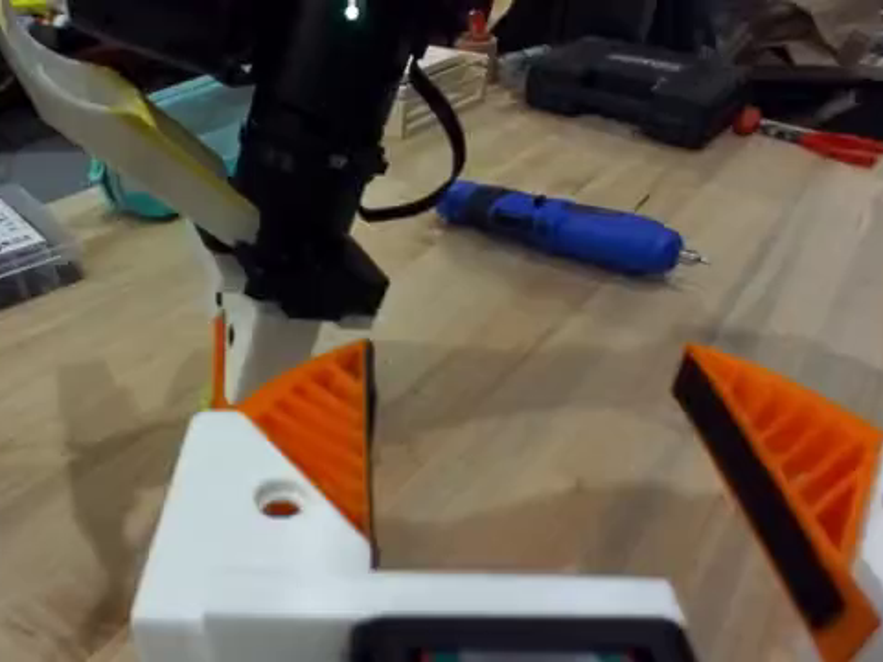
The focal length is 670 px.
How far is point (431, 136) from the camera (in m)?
0.782
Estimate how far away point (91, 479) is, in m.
0.370
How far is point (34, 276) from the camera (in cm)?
50.1
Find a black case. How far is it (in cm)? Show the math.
Pixel: (666, 91)
Opposite edges: (530, 69), (738, 111)
Apparent size = √((738 − 530)² + (111 − 69)²) = 212 px
Physical size ≈ 24.9 cm
Depth = focal length × physical size ÷ apparent size = 670 × 24.9 ÷ 212 = 78.7 cm
